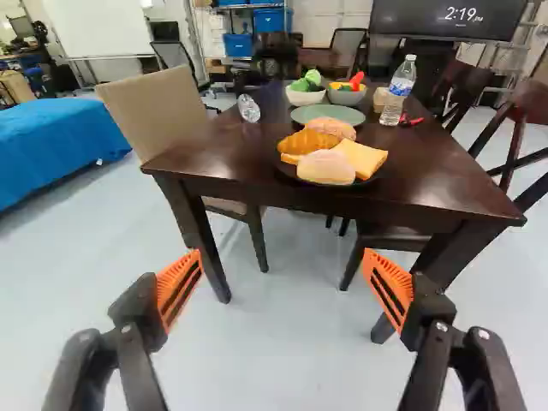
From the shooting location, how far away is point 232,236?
1211 mm

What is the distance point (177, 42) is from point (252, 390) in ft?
9.572

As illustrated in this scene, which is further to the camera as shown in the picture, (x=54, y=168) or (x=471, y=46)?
(x=471, y=46)

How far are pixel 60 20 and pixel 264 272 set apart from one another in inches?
220.47

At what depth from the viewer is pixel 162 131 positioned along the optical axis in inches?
29.70

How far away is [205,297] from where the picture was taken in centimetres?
93.5

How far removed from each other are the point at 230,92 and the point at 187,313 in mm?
4277

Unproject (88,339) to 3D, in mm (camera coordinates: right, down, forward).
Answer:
(-97, 63, 99)

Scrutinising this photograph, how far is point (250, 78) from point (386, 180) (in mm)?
2852

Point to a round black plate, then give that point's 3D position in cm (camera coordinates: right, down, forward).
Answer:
(369, 180), at (17.1, -6.5, 39.8)

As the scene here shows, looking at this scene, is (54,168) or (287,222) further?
(54,168)

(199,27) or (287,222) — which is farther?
(199,27)

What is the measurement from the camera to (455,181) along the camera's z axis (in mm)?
418

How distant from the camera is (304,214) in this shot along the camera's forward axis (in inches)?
53.13

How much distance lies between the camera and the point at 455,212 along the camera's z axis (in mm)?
357

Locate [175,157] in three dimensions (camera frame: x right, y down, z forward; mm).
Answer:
(-259, -138, 498)

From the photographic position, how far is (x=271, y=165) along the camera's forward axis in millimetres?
467

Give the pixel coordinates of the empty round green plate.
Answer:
[327,112]

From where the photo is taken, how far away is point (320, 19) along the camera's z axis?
3175 mm

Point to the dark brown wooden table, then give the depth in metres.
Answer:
(428, 163), 0.477 metres
